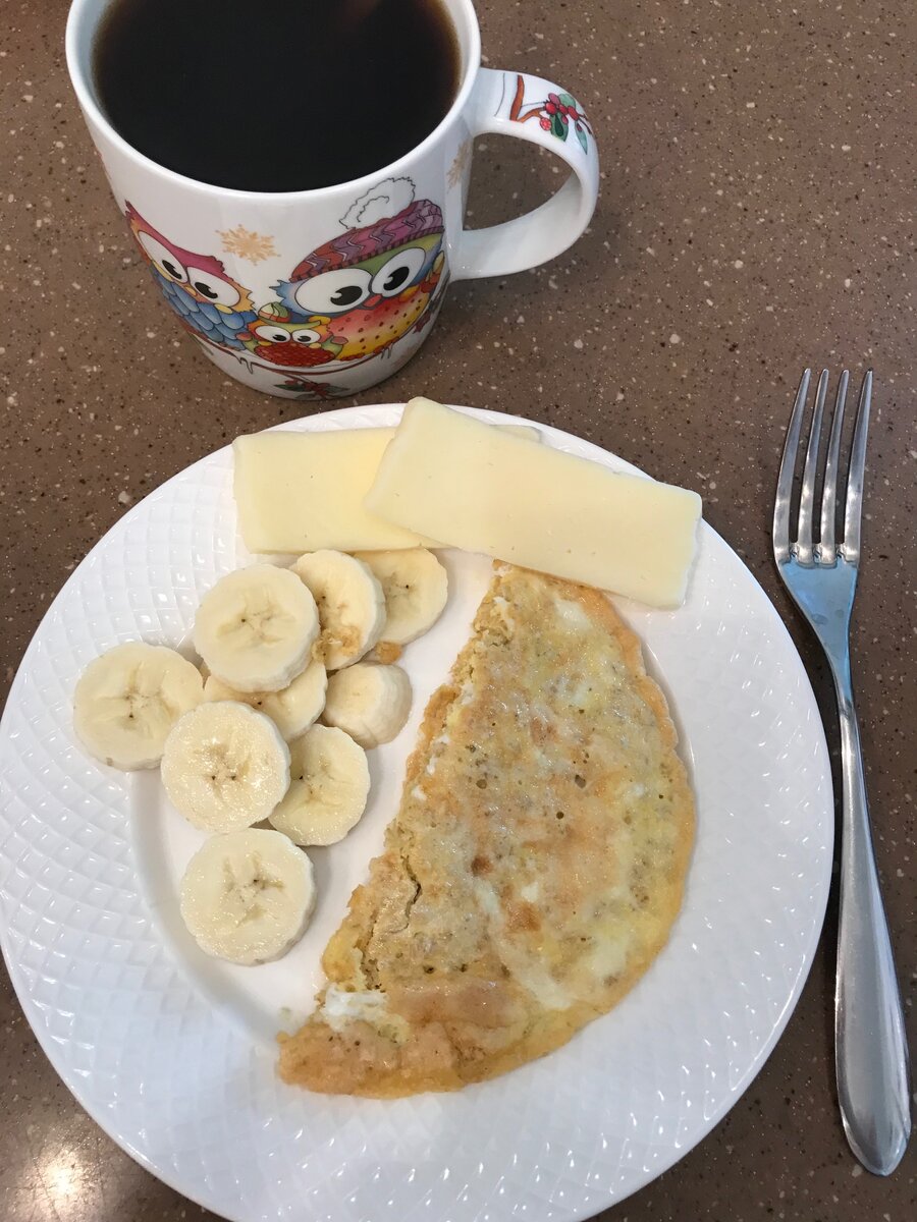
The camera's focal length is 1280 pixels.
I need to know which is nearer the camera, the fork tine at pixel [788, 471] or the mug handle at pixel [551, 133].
The mug handle.
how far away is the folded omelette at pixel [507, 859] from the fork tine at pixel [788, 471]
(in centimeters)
12.8 centimeters.
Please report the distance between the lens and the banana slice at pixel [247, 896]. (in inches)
11.3 inches.
